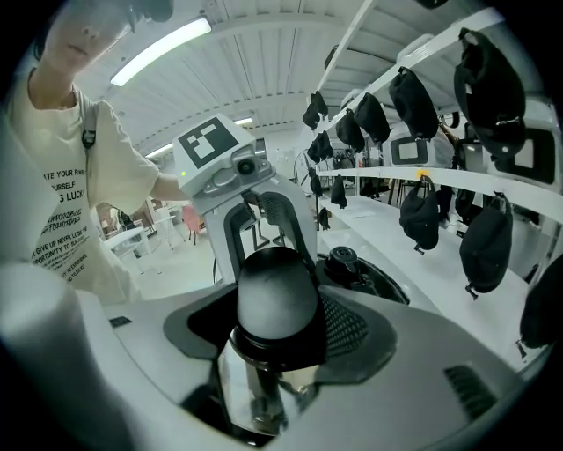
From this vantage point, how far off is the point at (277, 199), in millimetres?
Roughly 148 mm from the viewpoint.

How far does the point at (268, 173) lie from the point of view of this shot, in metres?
I'd say 0.147 m.

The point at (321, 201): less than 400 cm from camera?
yes

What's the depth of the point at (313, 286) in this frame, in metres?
Approximately 0.083 m.

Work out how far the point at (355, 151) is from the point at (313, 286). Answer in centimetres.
Close to 91.4 cm.

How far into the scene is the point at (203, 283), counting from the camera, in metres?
Roughly 1.480 m.

